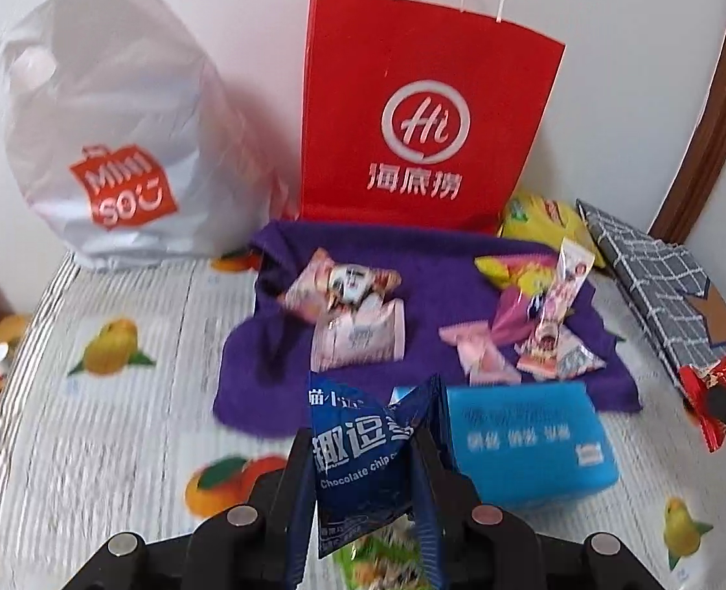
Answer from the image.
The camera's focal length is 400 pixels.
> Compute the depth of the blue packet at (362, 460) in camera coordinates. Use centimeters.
I'd say 10.5 cm.
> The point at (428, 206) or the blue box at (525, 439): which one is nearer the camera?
The blue box at (525, 439) is closer to the camera.
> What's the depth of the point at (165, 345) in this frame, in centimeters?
31.5 cm from the camera.
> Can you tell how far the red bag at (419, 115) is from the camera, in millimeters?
I'd say 346 mm.
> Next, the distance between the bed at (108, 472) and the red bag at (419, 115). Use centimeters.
Around 39.8 cm.
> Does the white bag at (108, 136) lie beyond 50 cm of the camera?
no
